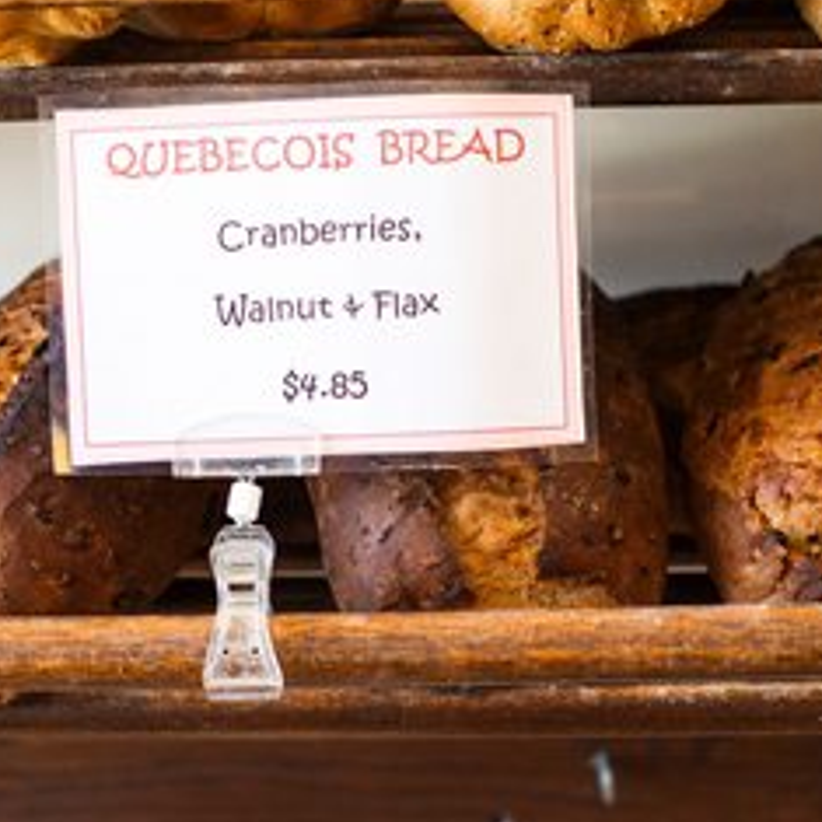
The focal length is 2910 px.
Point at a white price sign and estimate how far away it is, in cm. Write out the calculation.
Position in the image: (323, 278)
Endpoints: (64, 285), (575, 271)
Span in the image = √((575 - 64)² + (285 - 271)²) = 511 px
True span ≈ 14.1 cm
Distance = focal length × true span / span in the image = 2910 × 14.1 / 511 = 80.3 cm
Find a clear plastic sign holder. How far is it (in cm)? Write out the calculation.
Position in the image: (246, 561)
Endpoints: (239, 701), (253, 421)
Span in the image = √((253 - 239)² + (701 - 421)²) = 280 px
True span ≈ 7.5 cm
Distance = focal length × true span / span in the image = 2910 × 7.5 / 280 = 77.9 cm
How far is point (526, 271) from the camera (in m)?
0.81
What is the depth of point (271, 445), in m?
0.81
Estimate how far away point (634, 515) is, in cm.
86.1
